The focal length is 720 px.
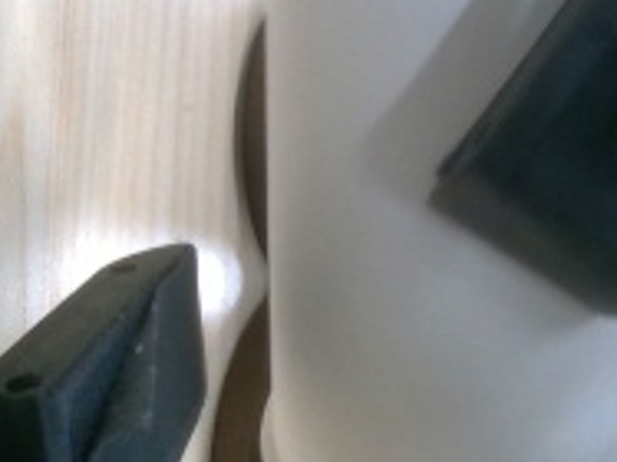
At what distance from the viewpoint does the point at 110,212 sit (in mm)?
174

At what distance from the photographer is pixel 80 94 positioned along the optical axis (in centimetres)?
16.1

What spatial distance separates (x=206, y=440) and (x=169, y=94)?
9.5 cm

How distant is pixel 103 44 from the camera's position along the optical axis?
0.165 metres

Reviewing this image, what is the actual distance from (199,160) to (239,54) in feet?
0.120

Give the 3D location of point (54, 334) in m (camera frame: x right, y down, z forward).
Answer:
(-0.023, 0.010, 0.069)

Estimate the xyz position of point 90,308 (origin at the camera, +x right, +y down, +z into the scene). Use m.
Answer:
(-0.021, 0.008, 0.074)

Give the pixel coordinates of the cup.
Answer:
[423, 381]

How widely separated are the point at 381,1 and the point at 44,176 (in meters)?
0.113

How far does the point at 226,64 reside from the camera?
213mm

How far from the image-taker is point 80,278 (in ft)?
0.548

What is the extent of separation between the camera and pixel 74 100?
0.520 ft

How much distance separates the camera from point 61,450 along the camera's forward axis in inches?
2.42

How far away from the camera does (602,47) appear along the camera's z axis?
4.6cm
